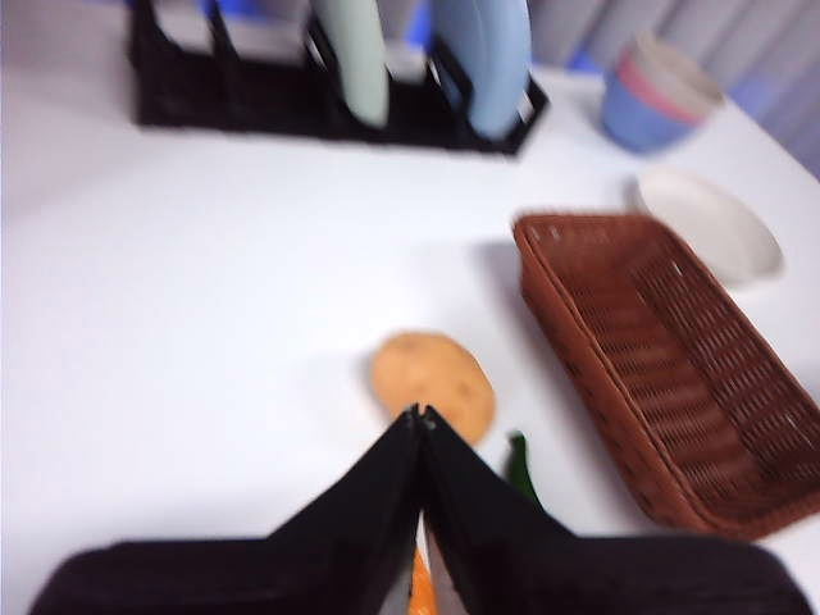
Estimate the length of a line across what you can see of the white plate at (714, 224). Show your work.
Physical size ~ 19.3 cm
Edge pixels: (644, 171), (771, 275)
Size in pixels = sqrt((771 - 644)**2 + (275 - 171)**2) = 164 px
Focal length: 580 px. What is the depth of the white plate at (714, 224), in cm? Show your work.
Distance = focal length * physical size / size in pixels = 580 * 19.3 / 164 = 68.3 cm
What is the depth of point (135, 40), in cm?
48.1
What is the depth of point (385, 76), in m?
0.503
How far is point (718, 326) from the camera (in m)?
0.494
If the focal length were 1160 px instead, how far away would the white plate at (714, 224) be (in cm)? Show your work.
Distance = focal length * physical size / size in pixels = 1160 * 19.3 / 164 = 136.5 cm
